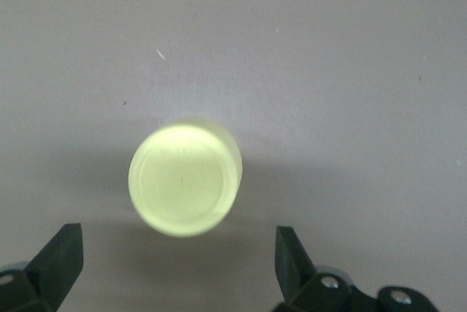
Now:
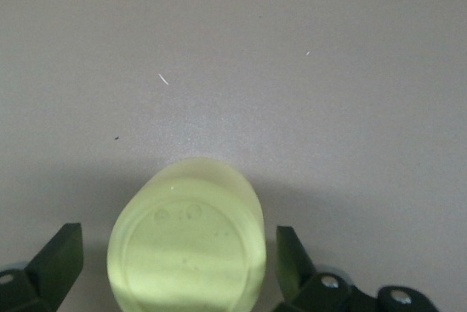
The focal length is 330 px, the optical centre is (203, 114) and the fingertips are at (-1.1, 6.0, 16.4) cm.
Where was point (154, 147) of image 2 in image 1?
[155, 109]
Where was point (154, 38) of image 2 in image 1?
[151, 20]
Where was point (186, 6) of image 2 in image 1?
out of view
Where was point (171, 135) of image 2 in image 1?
[168, 100]
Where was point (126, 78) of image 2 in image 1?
[129, 54]
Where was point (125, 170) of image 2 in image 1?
[133, 128]
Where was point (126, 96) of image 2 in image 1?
[130, 69]
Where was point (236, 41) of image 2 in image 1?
[219, 21]
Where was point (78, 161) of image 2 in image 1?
[95, 122]
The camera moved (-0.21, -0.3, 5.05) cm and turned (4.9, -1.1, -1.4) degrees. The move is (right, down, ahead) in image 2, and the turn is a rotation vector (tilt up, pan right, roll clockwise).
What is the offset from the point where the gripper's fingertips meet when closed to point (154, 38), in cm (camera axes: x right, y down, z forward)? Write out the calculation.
Match in image 1: (151, 20)
Lens distortion: small
Corrected for the turn = (151, 20) rotated by (-4.9, 1.1, 1.4) degrees = (160, 49)
Disparity in y = 49 - 38 = 11 px
Pixels from centre = 49 - 114 = -65 px
Depth = (focal length · move down - pixels from centre · move ahead) / disparity = (330 · (-0.3) - (-65) · 5.05) / 11 = (-99 - (-328.25)) / 11 = 229.25 / 11 = 20.8 cm
Right of the camera = (x - centre x) · depth / focal length = (154 - 203) · 20.8 / 330 = -3.1 cm
Down from the camera = (y - centre y) · depth / focal length = (38 - 114) · 20.8 / 330 = -4.8 cm
Offset = (right, down, depth) - fingertips = (-3.1, -4.8, 20.8) - (-1.1, 6.0, 16.4) = (-2.0, -10.8, 4.4) cm
Would closing now pinch that exact spot? no
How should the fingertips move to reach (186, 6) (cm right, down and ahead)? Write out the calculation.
Match in image 1: out of view, so can't triangulate
Depth ≈ 21.5 cm
Right of the camera = (x - centre x) · depth / focal length = (186 - 203) · 21.5 / 330 = -1.1 cm
Down from the camera = (y - centre y) · depth / focal length = (6 - 114) · 21.5 / 330 = -7.0 cm
Offset = (right, down, depth) - fingertips = (-1.1, -7.0, 21.5) - (-1.1, 6.0, 16.4) = (0.0, -13.0, 5.1) cm
Would closing now pinch that exact spot? no
